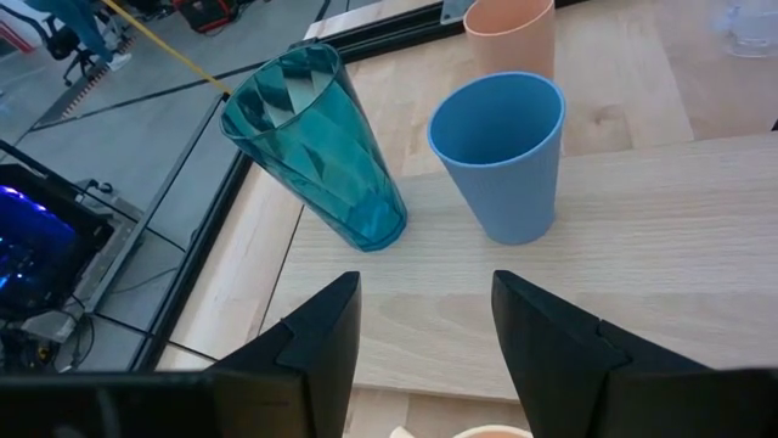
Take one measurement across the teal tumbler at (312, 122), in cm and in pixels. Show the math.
Actual size ≈ 15.4 cm
Opposite edges: (257, 71), (404, 206)
Size in the image = √((404 − 257)² + (206 − 71)²) = 200 px
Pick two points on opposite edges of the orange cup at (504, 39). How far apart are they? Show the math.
Actual size ≈ 7.2 cm
Opposite edges: (468, 39), (553, 39)
Size in the image = 553 − 468 = 85 px
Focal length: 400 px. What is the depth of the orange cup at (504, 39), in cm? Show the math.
Depth = focal length × actual size ÷ size in the image = 400 × 7.2 ÷ 85 = 33.9 cm
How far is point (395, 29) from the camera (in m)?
0.646
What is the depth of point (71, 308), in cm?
178.7
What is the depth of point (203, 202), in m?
2.118
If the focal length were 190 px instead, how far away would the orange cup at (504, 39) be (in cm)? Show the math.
Depth = focal length × actual size ÷ size in the image = 190 × 7.2 ÷ 85 = 16.1 cm
